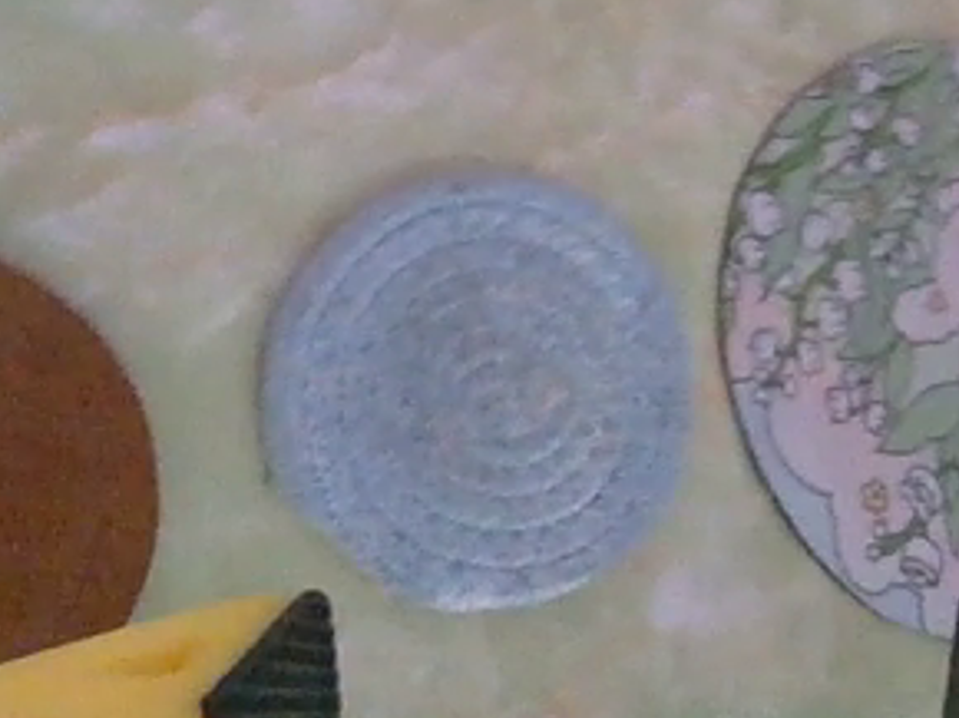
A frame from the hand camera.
### How wide is the blue coaster at <477, 352>, for grasping purposes?
108 mm

### Which is nearer in depth, the round floral coaster at <947, 296> or the blue coaster at <477, 352>?
The blue coaster

